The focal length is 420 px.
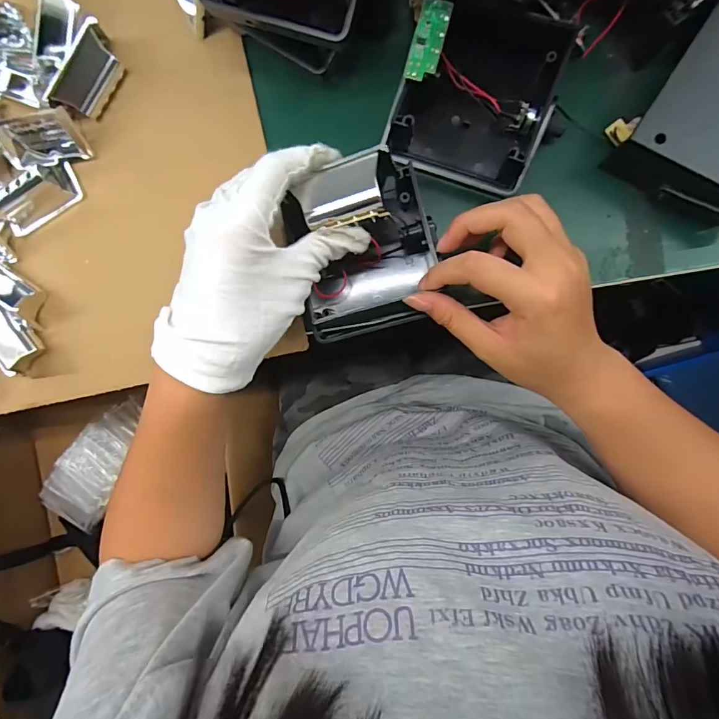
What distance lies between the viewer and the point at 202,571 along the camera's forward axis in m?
0.304

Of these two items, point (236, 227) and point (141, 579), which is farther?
point (141, 579)

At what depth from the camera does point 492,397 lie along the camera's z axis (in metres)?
0.423

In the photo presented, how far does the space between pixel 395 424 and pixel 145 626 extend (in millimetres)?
250

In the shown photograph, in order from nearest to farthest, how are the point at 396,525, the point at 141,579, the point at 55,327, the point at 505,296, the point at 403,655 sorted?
the point at 403,655 → the point at 505,296 → the point at 396,525 → the point at 141,579 → the point at 55,327

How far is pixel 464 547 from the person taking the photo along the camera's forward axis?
0.770 ft

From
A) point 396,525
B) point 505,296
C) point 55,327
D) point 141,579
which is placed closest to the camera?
point 505,296

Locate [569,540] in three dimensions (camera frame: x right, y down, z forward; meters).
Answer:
(0.109, 0.095, 0.224)

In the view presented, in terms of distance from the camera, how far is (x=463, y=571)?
0.221 meters

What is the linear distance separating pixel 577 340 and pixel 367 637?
0.193 m

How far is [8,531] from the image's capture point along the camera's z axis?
0.663m

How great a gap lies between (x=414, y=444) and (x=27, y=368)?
0.325 m

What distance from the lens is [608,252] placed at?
0.915 feet

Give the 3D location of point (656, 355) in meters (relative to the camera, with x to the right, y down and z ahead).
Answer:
(0.666, -0.010, 0.962)

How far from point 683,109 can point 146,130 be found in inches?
13.83

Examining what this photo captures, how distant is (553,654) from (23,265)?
0.429 m

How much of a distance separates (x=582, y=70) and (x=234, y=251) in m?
0.261

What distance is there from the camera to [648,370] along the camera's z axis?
3.288ft

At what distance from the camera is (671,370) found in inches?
38.53

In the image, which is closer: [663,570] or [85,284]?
[663,570]

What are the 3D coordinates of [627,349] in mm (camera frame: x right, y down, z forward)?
(593, -24, 949)

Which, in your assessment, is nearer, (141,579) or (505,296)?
(505,296)

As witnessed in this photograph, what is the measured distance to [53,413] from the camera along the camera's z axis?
0.715 metres
